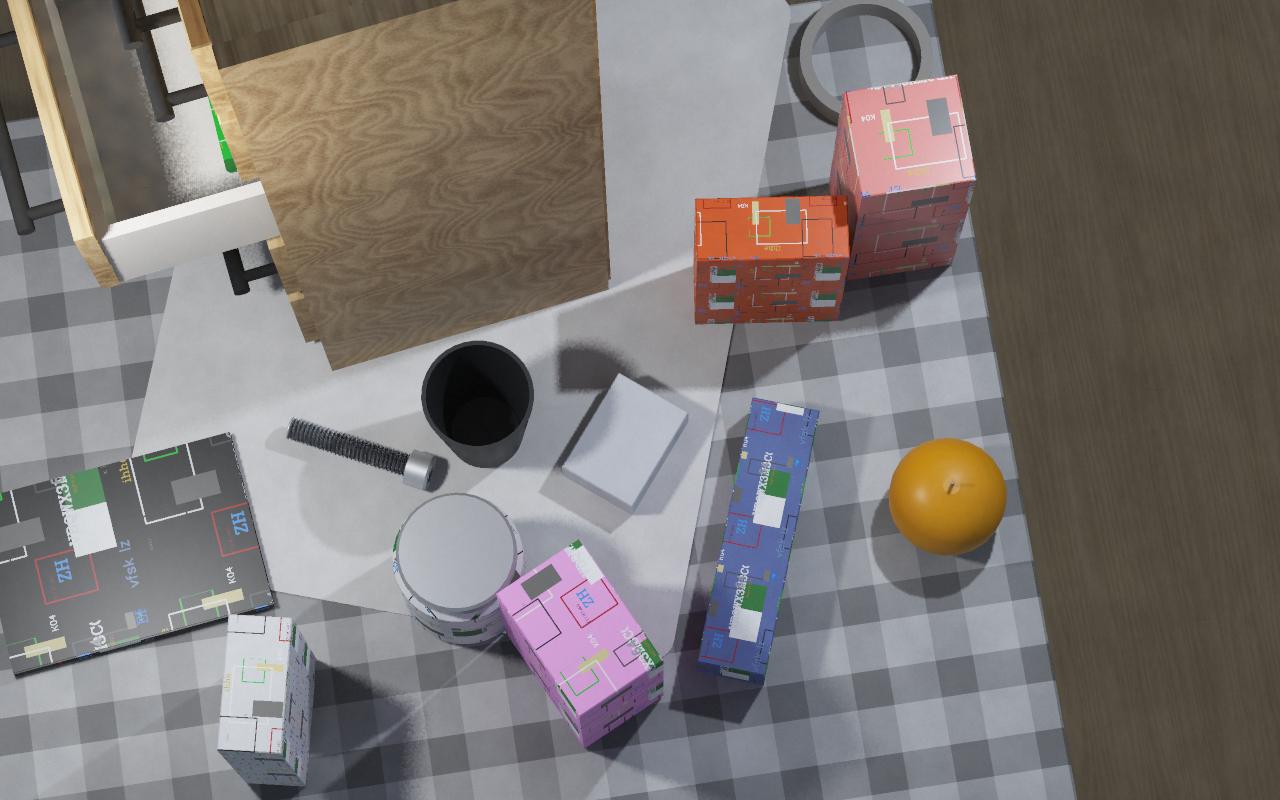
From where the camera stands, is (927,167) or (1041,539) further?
(1041,539)

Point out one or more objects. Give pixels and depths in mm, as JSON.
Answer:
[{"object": "cup", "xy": [478, 401], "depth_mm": 2474}, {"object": "box", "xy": [757, 541], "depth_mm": 2414}]

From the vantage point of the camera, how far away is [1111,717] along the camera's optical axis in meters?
3.285

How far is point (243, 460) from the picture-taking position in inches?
97.23

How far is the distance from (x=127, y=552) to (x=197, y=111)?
1.163ft

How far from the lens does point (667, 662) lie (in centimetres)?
243.8

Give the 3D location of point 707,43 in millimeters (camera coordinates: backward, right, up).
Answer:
(-2536, 47, 250)

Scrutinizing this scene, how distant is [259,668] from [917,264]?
546 millimetres

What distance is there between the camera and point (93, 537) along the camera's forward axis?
244.7cm

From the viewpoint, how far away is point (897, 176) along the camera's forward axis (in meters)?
2.302

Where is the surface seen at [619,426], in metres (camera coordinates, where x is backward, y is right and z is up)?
(-2.443, -0.014, -0.018)

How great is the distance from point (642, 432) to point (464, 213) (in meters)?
0.283

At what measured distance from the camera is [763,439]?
243.0cm

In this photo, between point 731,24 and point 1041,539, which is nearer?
point 731,24

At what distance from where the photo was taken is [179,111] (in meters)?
2.242

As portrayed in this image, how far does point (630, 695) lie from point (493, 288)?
0.289 m

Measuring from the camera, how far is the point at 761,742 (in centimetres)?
242.5
